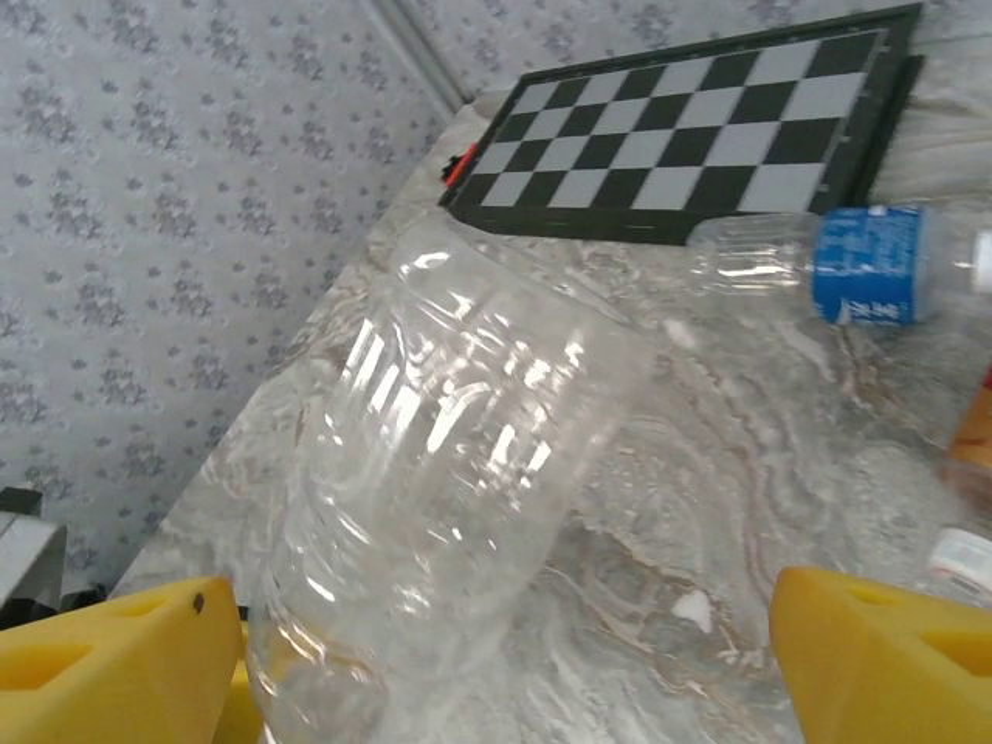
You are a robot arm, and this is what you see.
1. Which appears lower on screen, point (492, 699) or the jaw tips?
point (492, 699)
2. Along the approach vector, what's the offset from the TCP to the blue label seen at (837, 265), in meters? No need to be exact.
0.23 m
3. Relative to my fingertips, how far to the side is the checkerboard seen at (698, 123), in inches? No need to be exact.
6 in to the right
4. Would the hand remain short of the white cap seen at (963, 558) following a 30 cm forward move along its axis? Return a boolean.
false
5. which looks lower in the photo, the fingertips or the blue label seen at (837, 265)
the fingertips
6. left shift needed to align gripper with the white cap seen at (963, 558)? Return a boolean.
false
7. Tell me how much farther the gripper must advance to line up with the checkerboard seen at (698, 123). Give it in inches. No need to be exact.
16 in
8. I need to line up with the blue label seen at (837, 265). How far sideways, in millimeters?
174 mm to the right
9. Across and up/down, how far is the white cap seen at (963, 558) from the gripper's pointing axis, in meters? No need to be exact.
0.21 m to the right and 0.12 m down
